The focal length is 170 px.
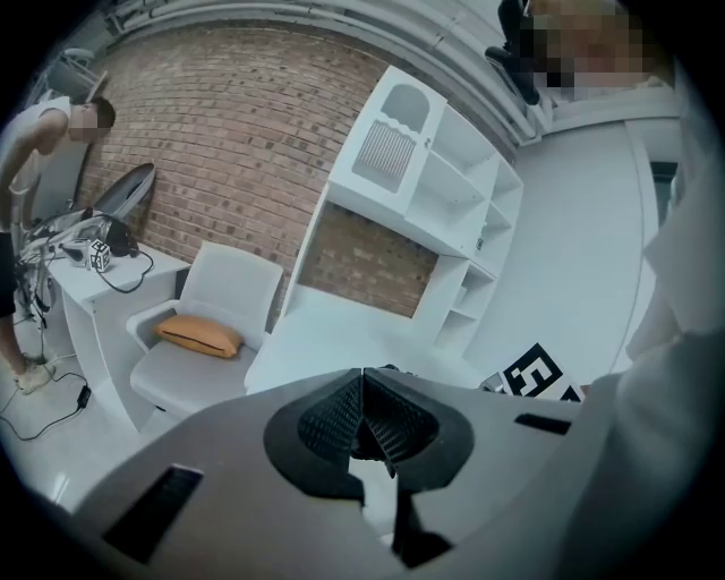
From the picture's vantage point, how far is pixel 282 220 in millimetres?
762

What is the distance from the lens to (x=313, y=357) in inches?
17.67

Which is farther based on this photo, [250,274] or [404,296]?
[404,296]

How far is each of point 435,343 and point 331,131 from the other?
1324mm

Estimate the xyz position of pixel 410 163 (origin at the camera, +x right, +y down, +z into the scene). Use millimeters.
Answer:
(181, -457, 541)

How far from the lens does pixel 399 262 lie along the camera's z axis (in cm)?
97.7

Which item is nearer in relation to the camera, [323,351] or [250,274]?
[323,351]

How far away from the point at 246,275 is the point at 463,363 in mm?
1190

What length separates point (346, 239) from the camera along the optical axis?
2.830 feet

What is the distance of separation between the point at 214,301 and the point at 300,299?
1.399 ft

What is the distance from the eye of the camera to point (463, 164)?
834 mm

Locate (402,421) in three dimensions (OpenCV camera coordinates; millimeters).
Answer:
(20, 67, 70)

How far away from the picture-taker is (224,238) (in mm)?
701

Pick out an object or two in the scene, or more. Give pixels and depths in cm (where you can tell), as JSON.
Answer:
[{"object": "brick wall", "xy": [227, 136]}, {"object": "orange cushion", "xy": [199, 335]}, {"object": "white chair", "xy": [215, 312], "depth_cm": 66.9}, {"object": "person", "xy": [34, 159]}, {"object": "desk", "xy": [102, 283]}]

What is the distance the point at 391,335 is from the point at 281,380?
0.58 m

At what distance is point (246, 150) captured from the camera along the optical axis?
612mm

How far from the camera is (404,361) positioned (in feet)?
2.01

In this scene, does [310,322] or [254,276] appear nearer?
[310,322]
